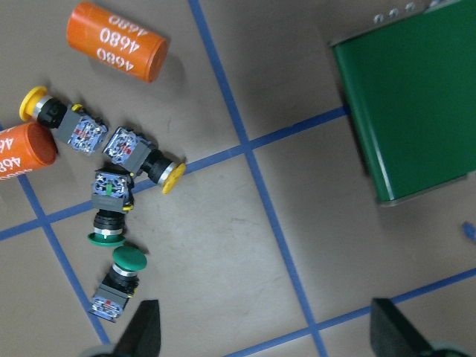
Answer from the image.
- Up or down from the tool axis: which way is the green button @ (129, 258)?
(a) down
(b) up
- (a)
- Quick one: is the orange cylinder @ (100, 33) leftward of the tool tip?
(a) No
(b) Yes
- (b)
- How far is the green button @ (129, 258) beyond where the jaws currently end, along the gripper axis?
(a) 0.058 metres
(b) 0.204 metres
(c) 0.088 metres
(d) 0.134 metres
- (b)
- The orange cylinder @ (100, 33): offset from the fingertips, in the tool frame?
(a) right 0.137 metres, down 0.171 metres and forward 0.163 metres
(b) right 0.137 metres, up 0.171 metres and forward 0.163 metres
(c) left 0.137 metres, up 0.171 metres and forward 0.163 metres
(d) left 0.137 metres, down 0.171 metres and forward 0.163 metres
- (c)
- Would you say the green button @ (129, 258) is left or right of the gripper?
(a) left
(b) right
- (a)
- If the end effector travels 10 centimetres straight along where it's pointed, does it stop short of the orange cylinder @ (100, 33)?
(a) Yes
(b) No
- (a)
